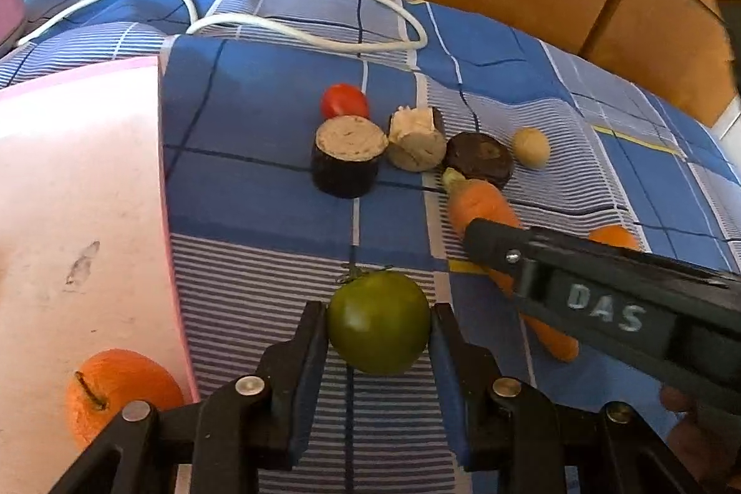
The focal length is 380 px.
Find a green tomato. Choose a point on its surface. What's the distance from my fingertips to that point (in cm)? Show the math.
Where the fingertips would meet: pixel (374, 311), depth ≈ 13.1 cm
Green tomato: pixel (380, 313), depth ≈ 10.6 cm
Forward = object depth − fingertip depth = 10.6 − 13.1 = -2.5 cm
Right of the fingertips ≈ 0.2 cm
Down from the fingertips ≈ -0.6 cm
Distance = √(forward² + right² + down²) = √((-2.5)² + 0.2² + (-0.6)²) = 2.6 cm
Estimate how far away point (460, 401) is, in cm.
7.5
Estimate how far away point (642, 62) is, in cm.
41.8
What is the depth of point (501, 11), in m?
0.382
